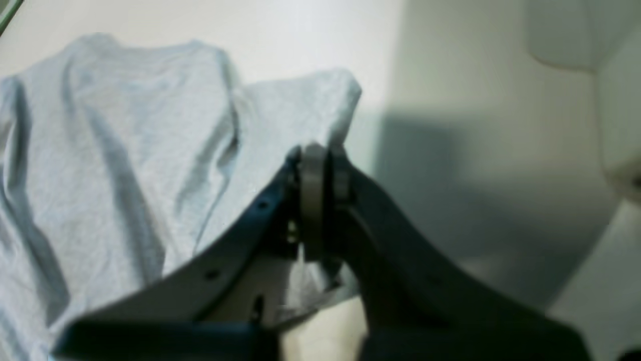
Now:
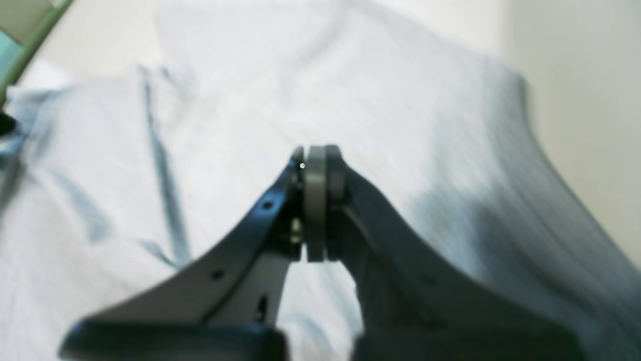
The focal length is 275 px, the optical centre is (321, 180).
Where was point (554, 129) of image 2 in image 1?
[414, 168]
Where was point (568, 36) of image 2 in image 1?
[422, 96]
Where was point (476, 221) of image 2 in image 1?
hidden
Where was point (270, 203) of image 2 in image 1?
on the gripper
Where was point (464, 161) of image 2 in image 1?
hidden
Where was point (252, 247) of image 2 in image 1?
on the gripper
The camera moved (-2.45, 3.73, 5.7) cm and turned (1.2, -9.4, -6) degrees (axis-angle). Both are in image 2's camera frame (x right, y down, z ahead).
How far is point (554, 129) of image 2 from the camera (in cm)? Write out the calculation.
Same point in image 1: (414, 168)
Lens distortion: small
With the camera's turn undone = (414, 168) rotated by (-1.2, 9.4, 6) degrees = (468, 186)
Disparity in x = 468 - 554 = -86 px
Pixels from centre = 468 - 321 = 147 px
Depth = (focal length * move right - pixels from centre * move ahead) / disparity = (275 * (-2.45) - 147 * 5.7) / (-86) = (-673.75 - 837.9) / (-86) = -1511.65 / (-86) = 17.6 cm
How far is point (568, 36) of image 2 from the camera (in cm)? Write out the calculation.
Same point in image 1: (422, 96)
Lens distortion: small
With the camera's turn undone = (422, 96) rotated by (-1.2, 9.4, 6) degrees = (485, 110)
Disparity in x = 485 - 568 = -83 px
Pixels from centre = 485 - 321 = 164 px
Depth = (focal length * move right - pixels from centre * move ahead) / disparity = (275 * (-2.45) - 164 * 5.7) / (-83) = (-673.75 - 934.8) / (-83) = -1608.55 / (-83) = 19.4 cm
